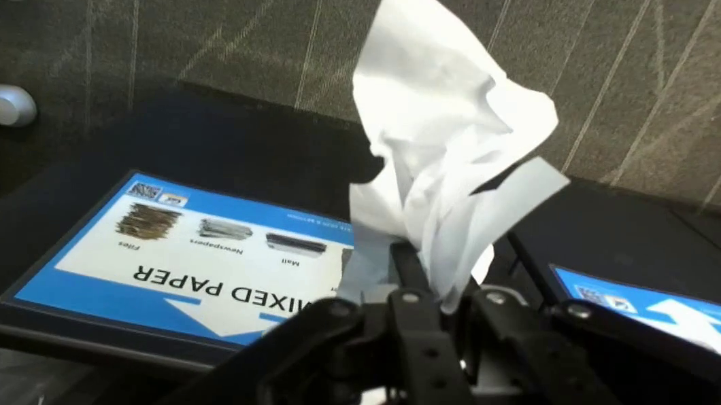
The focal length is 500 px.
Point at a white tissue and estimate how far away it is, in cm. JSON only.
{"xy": [454, 121], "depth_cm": 16.7}
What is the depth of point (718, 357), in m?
0.10
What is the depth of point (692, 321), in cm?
55.1
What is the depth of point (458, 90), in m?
0.17
